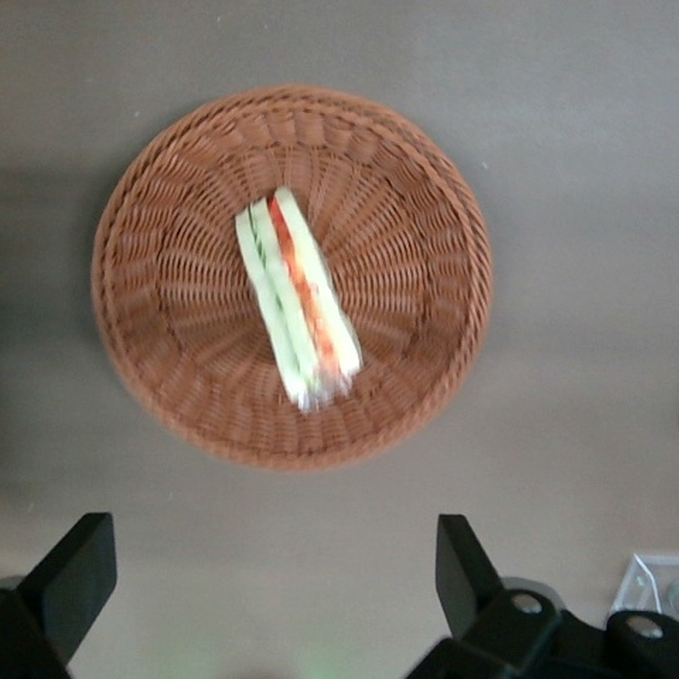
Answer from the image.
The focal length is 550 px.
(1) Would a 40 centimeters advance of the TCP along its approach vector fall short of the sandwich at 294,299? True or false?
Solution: False.
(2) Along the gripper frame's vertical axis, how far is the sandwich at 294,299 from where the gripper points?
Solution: 5.0 centimeters up.
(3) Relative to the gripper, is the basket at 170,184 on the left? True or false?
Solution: True.
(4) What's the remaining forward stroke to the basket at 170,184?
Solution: 25.6 centimeters.
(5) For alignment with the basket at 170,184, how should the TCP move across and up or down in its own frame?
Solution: 9.5 centimeters left and 12.9 centimeters up.
